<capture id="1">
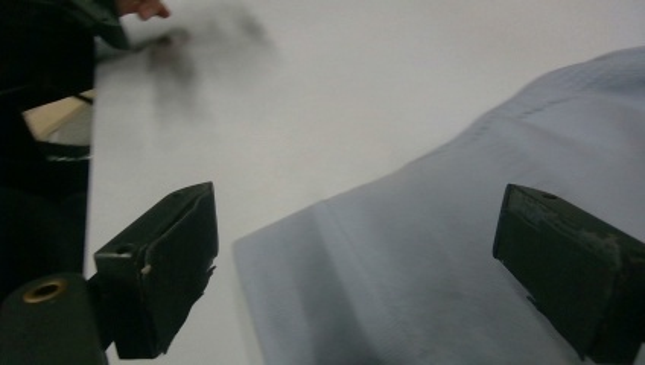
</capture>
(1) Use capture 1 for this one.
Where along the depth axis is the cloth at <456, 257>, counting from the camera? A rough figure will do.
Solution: ~16 centimetres
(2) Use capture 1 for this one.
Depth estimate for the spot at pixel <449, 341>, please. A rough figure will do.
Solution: ~15 centimetres
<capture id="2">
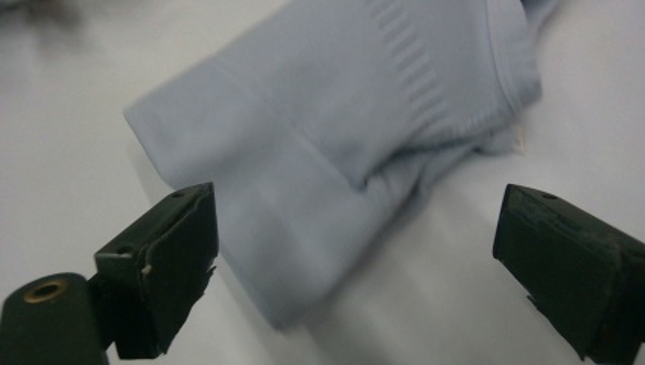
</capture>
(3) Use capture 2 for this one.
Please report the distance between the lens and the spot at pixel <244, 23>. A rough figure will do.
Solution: ~27 centimetres
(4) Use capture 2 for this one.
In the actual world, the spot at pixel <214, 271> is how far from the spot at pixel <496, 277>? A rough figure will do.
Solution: ~12 centimetres
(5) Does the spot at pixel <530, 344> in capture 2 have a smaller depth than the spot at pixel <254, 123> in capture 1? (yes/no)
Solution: Yes
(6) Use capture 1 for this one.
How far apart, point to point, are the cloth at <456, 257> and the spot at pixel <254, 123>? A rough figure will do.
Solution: ~18 centimetres
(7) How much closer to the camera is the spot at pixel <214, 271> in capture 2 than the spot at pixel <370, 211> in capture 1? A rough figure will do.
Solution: 5 centimetres
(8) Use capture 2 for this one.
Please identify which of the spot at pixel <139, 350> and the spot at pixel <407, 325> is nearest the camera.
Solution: The spot at pixel <139, 350>
